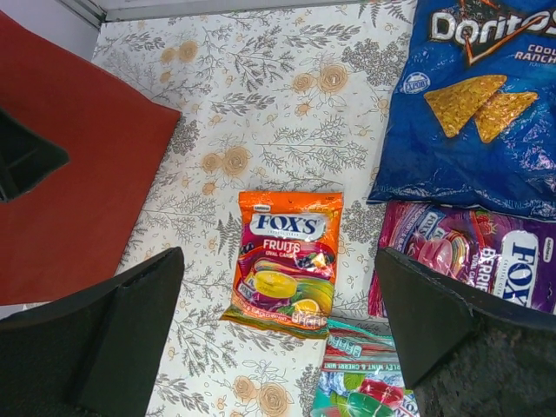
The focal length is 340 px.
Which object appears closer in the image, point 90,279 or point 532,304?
point 532,304

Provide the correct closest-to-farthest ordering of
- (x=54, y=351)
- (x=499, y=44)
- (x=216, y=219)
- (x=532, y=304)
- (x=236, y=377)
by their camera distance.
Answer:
(x=54, y=351) → (x=532, y=304) → (x=499, y=44) → (x=236, y=377) → (x=216, y=219)

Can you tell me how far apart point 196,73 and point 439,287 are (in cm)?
53.4

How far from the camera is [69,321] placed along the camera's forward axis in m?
0.071

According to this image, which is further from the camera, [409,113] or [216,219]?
[216,219]

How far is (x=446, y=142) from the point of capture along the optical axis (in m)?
0.345

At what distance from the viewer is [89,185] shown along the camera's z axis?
42.0cm

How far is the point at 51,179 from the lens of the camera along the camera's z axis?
36.9 centimetres

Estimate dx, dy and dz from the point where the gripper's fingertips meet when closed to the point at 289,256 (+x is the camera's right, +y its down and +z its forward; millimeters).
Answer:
(11, 34, 259)

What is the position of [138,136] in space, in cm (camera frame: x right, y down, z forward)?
(-19.5, -10.4, 46.3)

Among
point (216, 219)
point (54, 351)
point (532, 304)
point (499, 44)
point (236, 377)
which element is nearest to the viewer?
point (54, 351)

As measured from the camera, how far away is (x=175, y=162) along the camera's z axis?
52.5 cm

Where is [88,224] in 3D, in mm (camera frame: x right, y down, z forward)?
(-253, 16, 442)

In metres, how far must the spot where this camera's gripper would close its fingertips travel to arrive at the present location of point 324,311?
0.258

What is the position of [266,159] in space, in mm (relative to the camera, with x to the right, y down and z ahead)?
(-20, -72, 464)

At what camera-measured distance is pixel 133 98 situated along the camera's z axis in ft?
1.449

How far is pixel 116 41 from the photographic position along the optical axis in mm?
624

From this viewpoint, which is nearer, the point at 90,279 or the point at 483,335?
the point at 483,335

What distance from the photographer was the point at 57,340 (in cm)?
6.7

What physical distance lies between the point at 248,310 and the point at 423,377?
32.0cm

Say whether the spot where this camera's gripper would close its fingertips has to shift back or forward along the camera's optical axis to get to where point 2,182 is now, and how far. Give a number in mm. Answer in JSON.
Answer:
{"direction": "forward", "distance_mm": 92}

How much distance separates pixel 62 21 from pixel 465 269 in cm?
78.9

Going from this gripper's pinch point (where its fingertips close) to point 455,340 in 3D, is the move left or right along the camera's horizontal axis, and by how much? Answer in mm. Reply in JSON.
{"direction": "right", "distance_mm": 43}

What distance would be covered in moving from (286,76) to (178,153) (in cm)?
20.0

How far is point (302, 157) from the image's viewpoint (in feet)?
1.456

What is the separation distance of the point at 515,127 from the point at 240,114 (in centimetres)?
33.7

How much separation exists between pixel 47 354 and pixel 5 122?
0.266m
